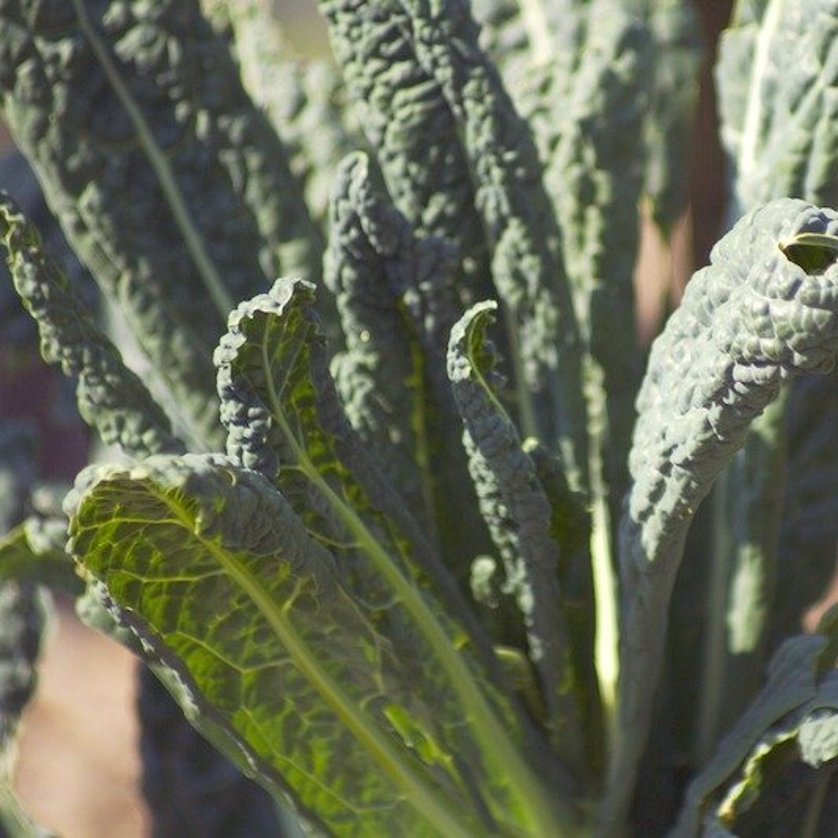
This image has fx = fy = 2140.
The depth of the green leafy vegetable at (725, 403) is 24.0 in.
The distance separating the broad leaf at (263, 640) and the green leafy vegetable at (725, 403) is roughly 6.6 in.
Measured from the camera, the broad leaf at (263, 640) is 26.0 in away.
